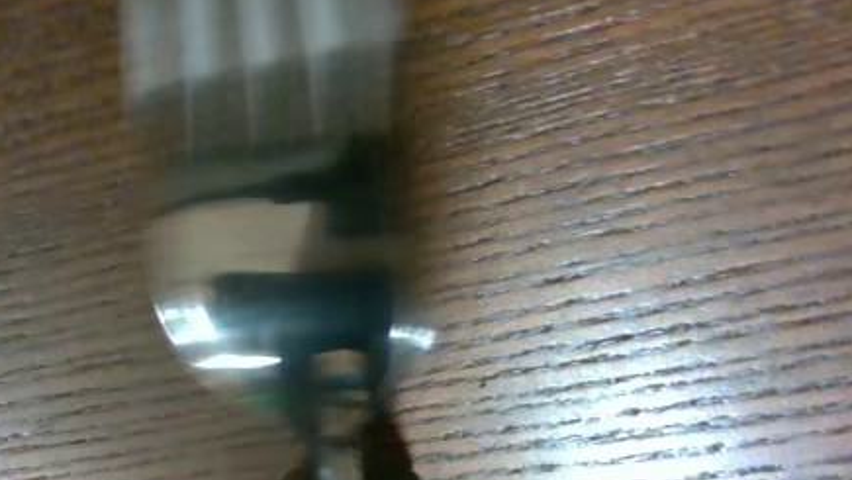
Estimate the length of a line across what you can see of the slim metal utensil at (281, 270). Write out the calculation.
Physical size: about 3.4 cm
Edges: (153, 286), (408, 256)
Size in pixels = sqrt((408 - 153)^2 + (286 - 256)^2) = 257 px
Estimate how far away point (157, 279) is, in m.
0.086
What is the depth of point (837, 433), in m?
0.091
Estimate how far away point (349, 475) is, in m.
0.090
